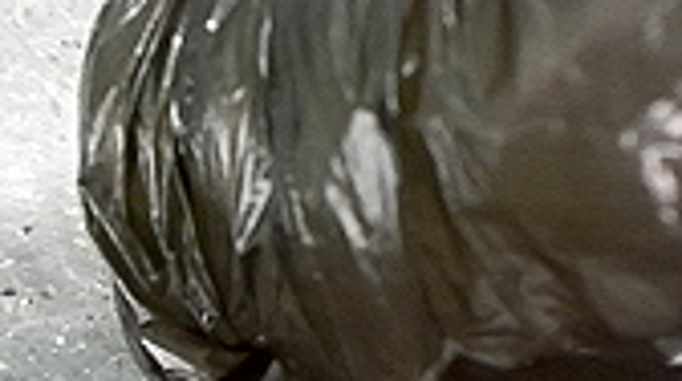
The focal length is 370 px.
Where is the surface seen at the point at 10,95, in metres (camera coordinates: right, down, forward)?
(-0.146, -0.042, 0.162)

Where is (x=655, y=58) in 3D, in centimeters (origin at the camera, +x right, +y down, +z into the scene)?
(5.6, -2.4, 6.5)

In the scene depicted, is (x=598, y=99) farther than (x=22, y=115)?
No

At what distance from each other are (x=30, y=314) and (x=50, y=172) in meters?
0.078

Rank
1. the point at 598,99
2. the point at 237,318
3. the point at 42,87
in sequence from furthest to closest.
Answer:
the point at 42,87 > the point at 237,318 > the point at 598,99

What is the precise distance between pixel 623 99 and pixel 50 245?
232 mm

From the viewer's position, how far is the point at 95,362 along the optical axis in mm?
206

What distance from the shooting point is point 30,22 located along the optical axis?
0.513ft

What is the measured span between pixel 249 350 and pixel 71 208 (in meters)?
0.120

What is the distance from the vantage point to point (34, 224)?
17.9 centimetres

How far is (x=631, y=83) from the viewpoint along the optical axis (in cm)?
6.6

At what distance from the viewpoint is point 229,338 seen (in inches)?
5.33

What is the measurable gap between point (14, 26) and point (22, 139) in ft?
0.160

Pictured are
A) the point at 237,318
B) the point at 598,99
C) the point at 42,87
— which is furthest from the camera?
the point at 42,87

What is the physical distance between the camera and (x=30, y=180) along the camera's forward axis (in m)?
0.173

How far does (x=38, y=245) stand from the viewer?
182 millimetres

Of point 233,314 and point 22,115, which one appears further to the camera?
point 22,115

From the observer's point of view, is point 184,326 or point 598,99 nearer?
point 598,99

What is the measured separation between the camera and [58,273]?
18.8 centimetres

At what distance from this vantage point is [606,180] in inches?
2.73

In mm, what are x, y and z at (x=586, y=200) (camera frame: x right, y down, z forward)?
(48, 2, 72)

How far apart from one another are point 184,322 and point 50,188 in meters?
0.100

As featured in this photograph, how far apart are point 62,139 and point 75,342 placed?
4.39 inches
